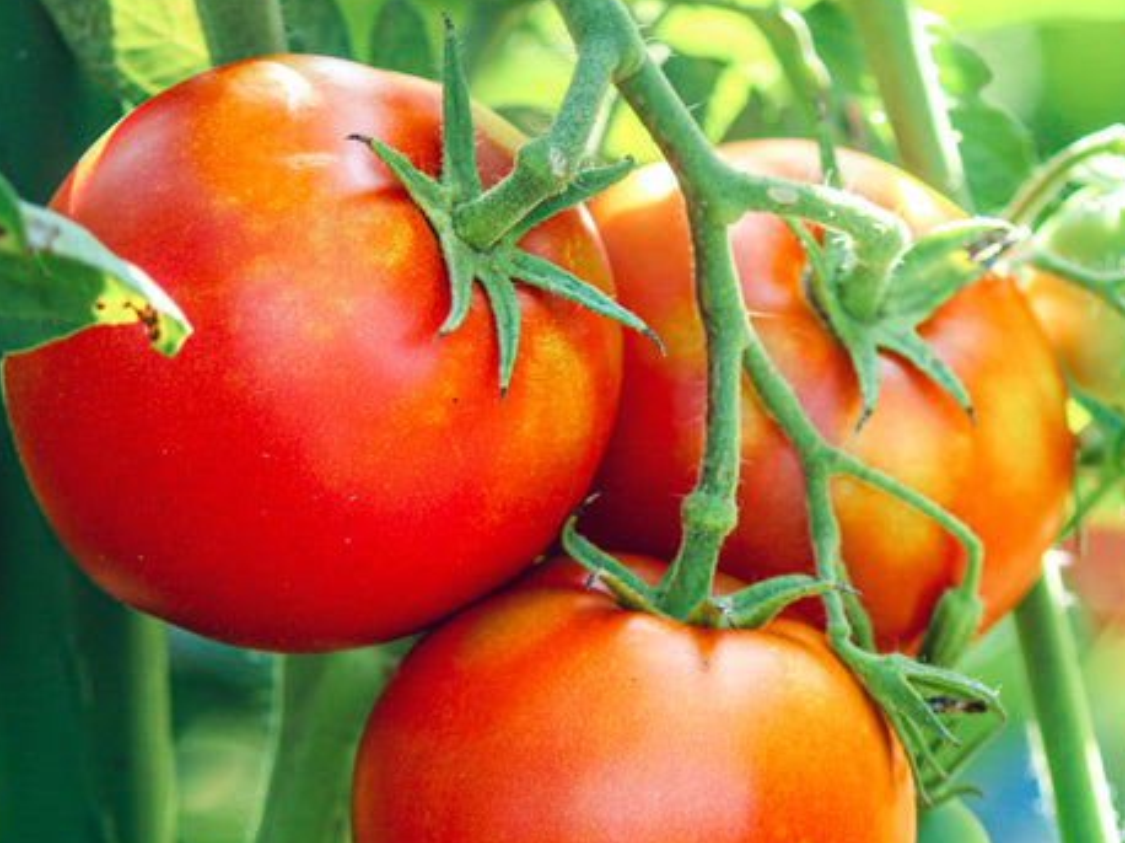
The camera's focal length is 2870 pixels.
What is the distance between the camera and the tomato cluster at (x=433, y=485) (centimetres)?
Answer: 34.5
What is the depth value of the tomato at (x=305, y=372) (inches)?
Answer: 13.3
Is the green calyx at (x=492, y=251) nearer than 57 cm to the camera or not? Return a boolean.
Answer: true
